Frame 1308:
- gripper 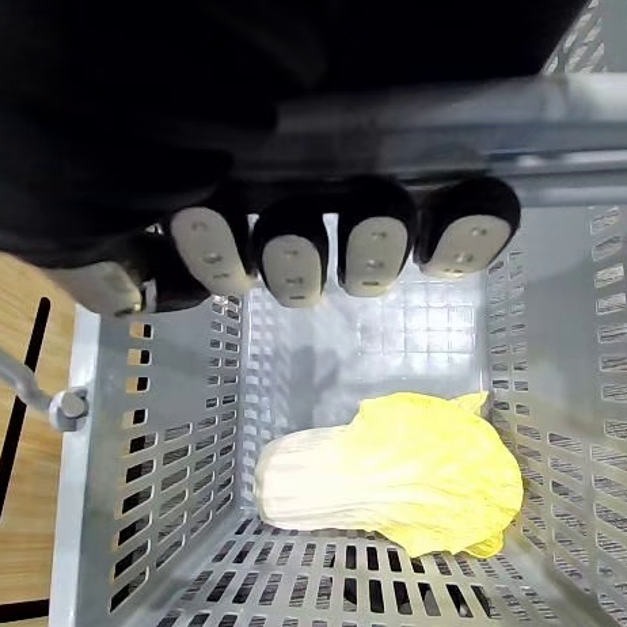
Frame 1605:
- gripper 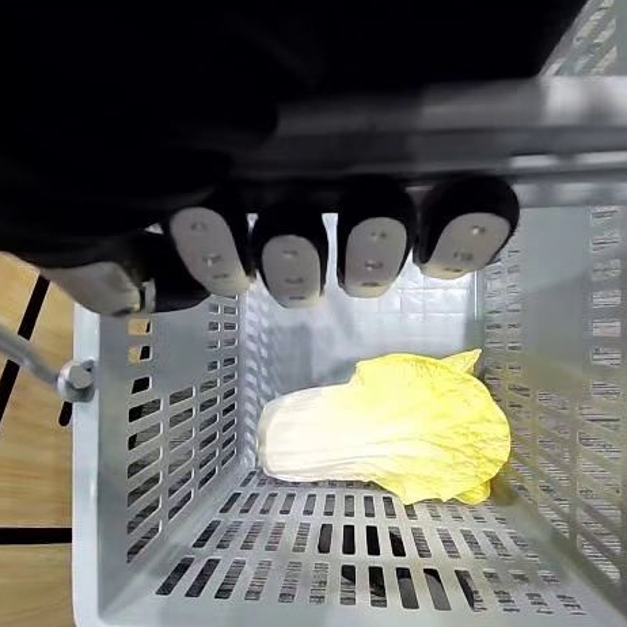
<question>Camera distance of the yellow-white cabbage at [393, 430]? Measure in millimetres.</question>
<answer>301</answer>
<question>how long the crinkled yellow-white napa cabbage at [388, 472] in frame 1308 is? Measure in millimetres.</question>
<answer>186</answer>
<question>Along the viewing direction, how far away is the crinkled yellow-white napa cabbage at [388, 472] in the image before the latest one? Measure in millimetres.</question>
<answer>292</answer>
